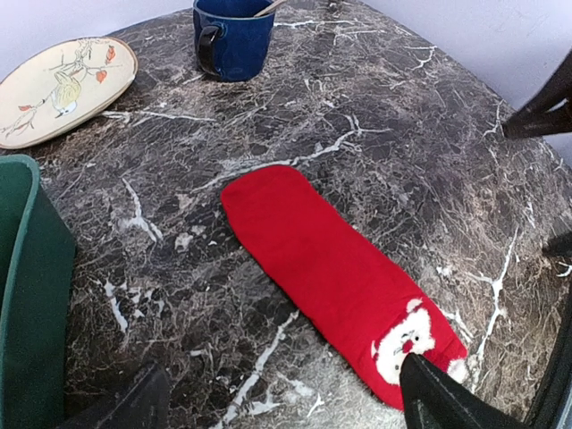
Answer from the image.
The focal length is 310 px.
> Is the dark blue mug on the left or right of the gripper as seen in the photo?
left
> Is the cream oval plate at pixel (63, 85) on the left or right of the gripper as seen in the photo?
left
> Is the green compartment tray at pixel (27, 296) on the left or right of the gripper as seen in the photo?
left
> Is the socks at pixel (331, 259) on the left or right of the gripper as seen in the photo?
right
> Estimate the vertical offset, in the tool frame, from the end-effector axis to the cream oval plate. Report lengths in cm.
up 11.2
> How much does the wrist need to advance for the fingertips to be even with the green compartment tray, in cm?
3.2
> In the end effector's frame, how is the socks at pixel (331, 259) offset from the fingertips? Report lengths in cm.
right 3.7 / down 3.7 / forward 13.1
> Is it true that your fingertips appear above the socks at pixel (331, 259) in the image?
no
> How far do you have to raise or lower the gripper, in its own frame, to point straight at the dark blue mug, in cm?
up 13.7
